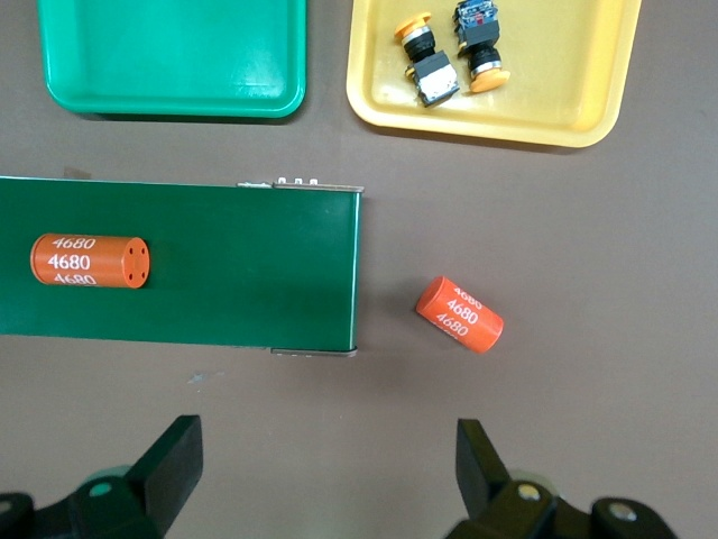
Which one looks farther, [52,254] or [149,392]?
[149,392]

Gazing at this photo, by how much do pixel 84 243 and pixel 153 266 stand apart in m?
0.06

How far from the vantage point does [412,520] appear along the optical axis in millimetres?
528

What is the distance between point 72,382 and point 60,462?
0.347ft

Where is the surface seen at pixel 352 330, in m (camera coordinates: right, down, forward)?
(-0.009, 0.057, 0.418)

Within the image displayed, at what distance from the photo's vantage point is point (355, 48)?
1.342 ft

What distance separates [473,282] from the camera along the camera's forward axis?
1.561 feet

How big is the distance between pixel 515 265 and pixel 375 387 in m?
0.21

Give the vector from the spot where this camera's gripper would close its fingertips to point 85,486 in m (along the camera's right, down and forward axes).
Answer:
(-0.057, -0.007, -0.058)

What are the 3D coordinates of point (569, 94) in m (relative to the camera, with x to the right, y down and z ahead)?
(0.211, -0.180, 0.439)

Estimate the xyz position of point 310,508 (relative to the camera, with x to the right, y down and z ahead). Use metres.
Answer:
(-0.063, 0.289, 0.526)

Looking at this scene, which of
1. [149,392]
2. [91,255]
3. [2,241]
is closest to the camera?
[91,255]

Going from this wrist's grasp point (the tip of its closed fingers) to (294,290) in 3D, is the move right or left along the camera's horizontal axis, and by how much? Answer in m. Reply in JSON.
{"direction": "left", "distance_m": 0.052}

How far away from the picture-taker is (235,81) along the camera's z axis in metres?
0.44

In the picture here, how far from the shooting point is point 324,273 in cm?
40.5

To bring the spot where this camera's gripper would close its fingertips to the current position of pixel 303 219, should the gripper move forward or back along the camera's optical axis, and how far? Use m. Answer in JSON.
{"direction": "forward", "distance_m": 0.232}

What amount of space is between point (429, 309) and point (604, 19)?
331 millimetres

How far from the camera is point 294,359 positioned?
19.39 inches

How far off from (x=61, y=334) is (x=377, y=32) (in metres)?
0.43

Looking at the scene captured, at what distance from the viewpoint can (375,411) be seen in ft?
1.65

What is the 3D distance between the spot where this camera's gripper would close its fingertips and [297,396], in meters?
0.35

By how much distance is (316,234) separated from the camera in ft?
1.31

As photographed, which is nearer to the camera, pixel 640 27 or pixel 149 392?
pixel 640 27

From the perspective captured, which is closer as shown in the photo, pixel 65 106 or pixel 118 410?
pixel 65 106

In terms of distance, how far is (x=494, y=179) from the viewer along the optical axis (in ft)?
1.50

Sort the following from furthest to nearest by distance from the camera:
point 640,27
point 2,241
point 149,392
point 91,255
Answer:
point 149,392
point 640,27
point 2,241
point 91,255

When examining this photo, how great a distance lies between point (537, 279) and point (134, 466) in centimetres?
44.1
